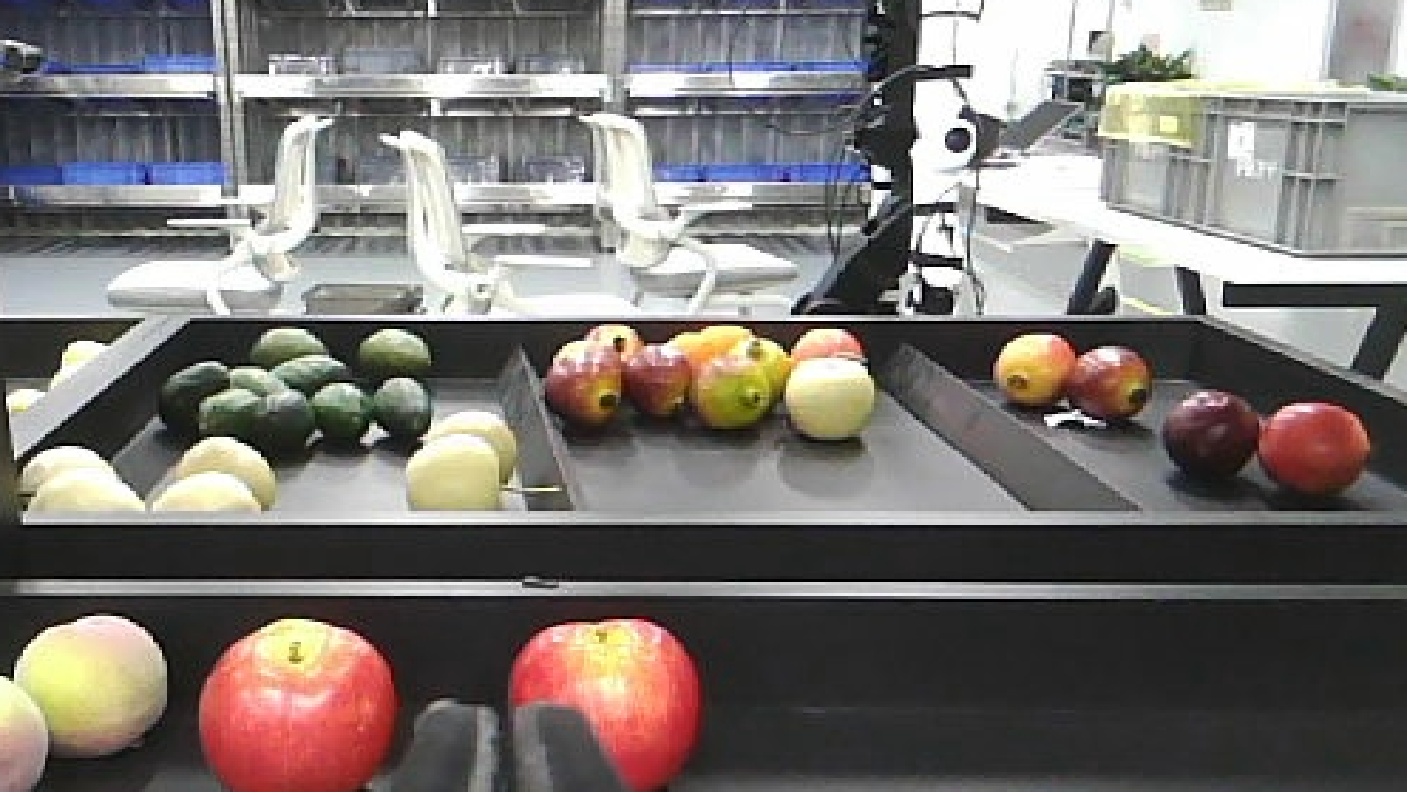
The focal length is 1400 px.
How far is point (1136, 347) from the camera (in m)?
1.55
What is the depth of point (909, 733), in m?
0.79
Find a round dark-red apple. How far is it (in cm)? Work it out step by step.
Location: (625, 671)
Endpoints: (543, 634), (692, 742)
Apparent size = √((692 − 543)² + (742 − 634)²) = 184 px
Real size ≈ 9.1 cm
Depth = focal length × real size ÷ apparent size = 1400 × 9.1 ÷ 184 = 69.2 cm
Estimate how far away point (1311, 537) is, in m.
0.89
